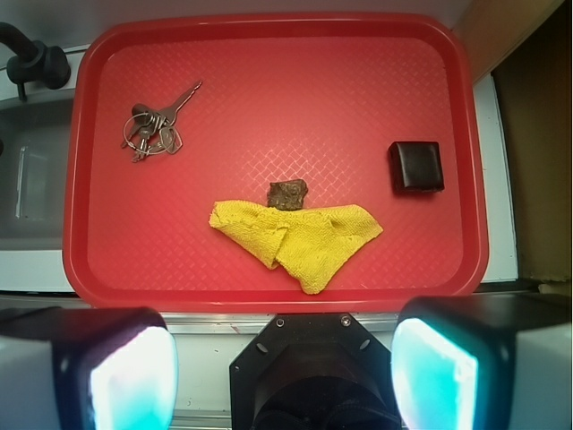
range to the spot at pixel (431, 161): 28.4 cm
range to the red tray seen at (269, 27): 31.3 cm
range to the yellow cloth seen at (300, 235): 28.6 cm
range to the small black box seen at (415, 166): 28.4 cm
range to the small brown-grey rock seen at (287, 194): 29.3 cm
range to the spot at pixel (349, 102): 30.9 cm
